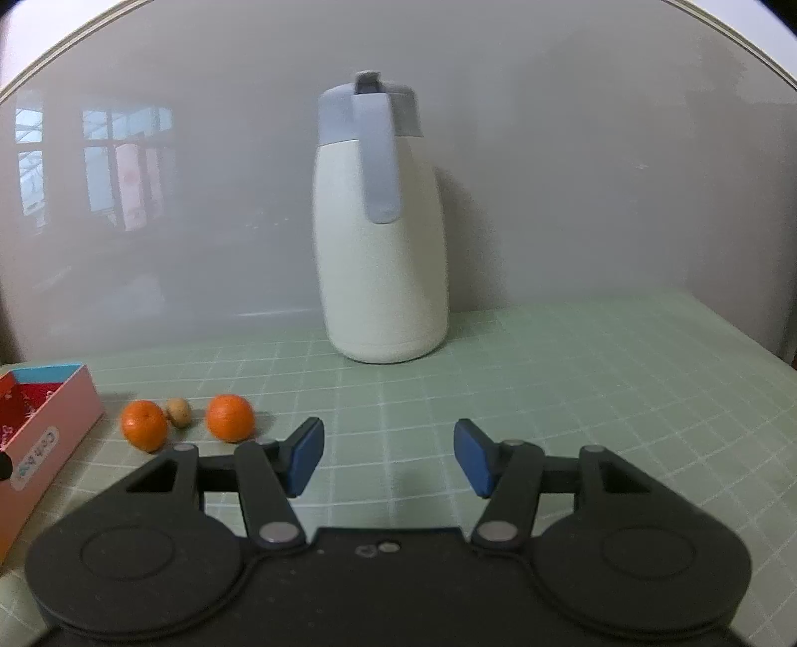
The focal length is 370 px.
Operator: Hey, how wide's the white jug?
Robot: 11.7 centimeters
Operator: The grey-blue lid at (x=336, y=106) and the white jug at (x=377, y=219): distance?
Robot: 12.1 centimeters
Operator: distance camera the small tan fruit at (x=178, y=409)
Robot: 27.1 centimeters
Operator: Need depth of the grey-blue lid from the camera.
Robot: 27.0 centimeters
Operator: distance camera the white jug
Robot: 25.1 centimeters
